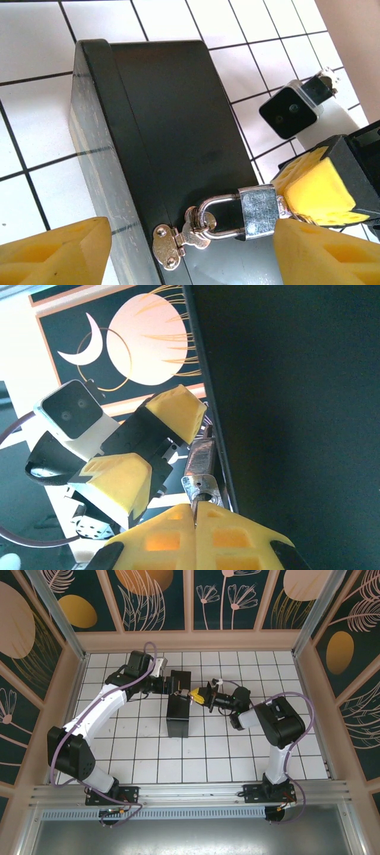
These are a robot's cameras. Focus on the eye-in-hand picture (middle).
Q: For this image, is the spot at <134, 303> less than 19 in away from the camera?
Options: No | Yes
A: No
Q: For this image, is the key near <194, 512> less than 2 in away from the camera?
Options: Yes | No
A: No
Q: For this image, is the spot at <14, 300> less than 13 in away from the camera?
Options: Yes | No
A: No
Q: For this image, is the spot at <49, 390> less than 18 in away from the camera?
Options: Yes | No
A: No
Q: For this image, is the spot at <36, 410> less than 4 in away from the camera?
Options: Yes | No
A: No
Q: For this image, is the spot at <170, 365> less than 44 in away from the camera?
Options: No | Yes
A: Yes
